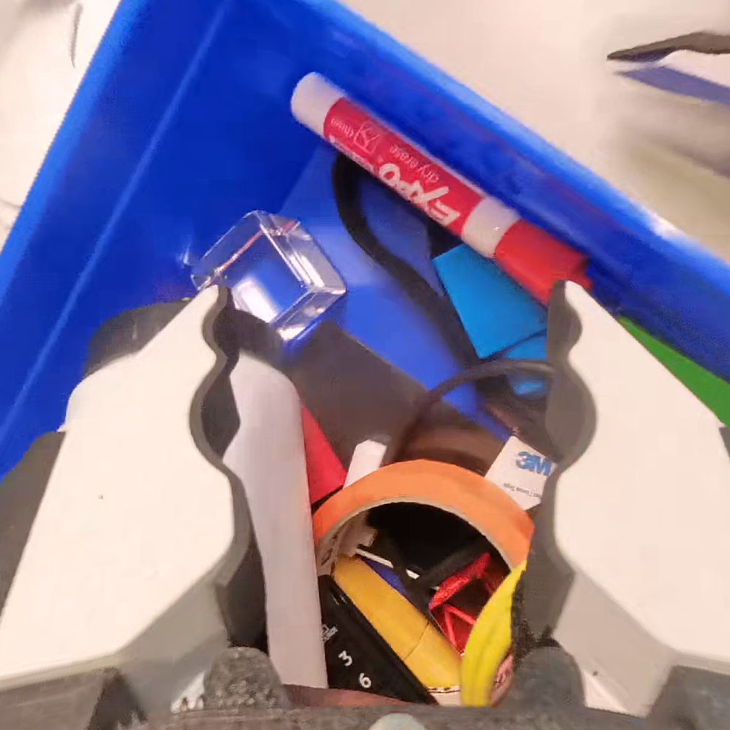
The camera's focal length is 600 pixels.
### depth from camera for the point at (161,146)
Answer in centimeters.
18.6

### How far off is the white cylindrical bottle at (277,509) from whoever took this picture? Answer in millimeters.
175

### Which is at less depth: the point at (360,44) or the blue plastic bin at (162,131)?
point at (360,44)

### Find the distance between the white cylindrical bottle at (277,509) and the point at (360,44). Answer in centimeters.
12.4

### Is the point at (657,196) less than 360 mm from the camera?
Yes

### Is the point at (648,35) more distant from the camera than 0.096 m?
Yes

